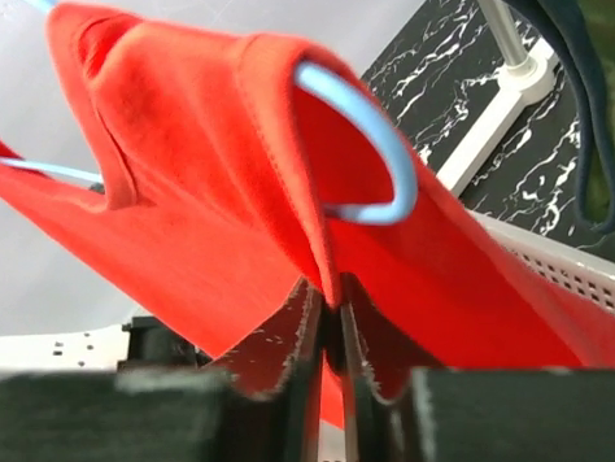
Would the spot at pixel x=456, y=144 be farther from the viewpoint than the spot at pixel x=576, y=61?

Yes.

Is the spot at pixel x=514, y=445 more distant from the camera than 0.06 m?

No.

Depth to the spot at pixel x=332, y=35, please. (in meters)

Somewhere near 0.832 m.

What's the camera's distance to the spot at pixel x=369, y=326 (meters)?

0.097 m.

distance from camera to the spot at pixel x=203, y=445 (meters)?

Close to 0.034 m.

What's the length of the vector from the spot at pixel x=576, y=61 to the spot at pixel x=332, y=35 (meters)?

About 0.603 m, straight-line.

0.9 m — is the spot at pixel x=554, y=151 closer than that to the camera?

Yes.

